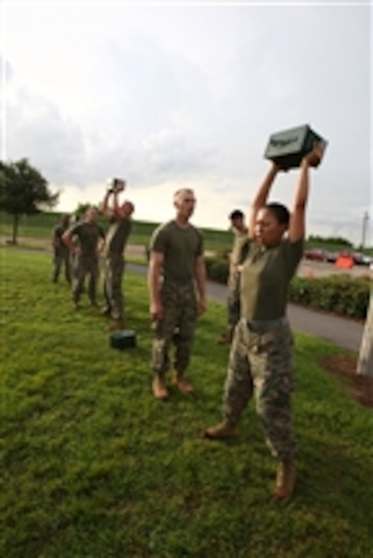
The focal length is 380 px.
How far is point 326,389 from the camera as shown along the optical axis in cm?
521

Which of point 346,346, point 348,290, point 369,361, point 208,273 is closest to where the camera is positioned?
point 369,361

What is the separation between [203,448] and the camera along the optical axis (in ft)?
11.0

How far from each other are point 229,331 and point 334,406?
2.42m

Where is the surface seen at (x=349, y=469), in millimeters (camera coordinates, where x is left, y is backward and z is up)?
(-1460, -3383, -1713)

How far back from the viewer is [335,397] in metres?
4.98

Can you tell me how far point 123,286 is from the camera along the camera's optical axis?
12273 mm

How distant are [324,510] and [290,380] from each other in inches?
41.0

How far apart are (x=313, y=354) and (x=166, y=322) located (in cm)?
419

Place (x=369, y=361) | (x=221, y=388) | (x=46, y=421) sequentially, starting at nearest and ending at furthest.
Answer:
(x=46, y=421) → (x=221, y=388) → (x=369, y=361)

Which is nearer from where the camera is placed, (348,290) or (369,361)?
(369,361)

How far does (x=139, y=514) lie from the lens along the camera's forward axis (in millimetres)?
2635

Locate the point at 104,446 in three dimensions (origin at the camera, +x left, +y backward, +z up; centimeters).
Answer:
(71, -330, -146)

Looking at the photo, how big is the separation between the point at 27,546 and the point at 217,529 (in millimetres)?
1218

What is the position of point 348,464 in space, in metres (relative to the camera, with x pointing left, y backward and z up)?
(-1.49, -3.46, -1.70)

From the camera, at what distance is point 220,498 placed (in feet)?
9.27

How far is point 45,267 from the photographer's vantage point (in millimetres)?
14203

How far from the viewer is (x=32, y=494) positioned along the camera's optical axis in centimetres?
273

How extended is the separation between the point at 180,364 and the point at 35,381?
1.66 metres

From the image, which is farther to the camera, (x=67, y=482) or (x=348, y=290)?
(x=348, y=290)

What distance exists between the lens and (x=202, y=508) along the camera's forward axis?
2.72 meters

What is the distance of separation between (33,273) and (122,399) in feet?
29.7
